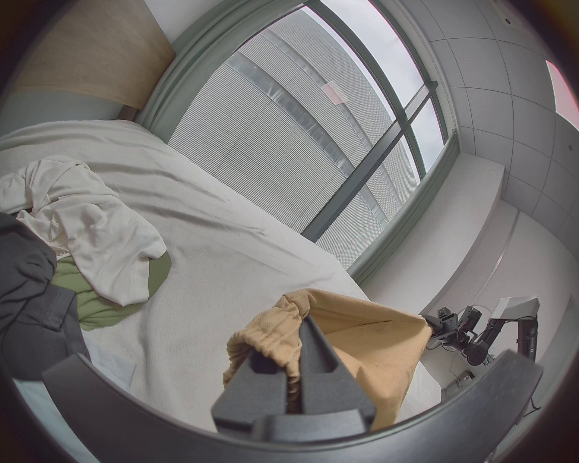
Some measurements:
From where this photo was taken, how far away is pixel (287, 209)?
1320 mm
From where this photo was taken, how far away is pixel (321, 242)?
1480 mm
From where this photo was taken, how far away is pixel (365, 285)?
1855 mm
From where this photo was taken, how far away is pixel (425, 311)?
1326 mm
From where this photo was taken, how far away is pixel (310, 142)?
1116 mm
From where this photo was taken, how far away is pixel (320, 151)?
1181 mm
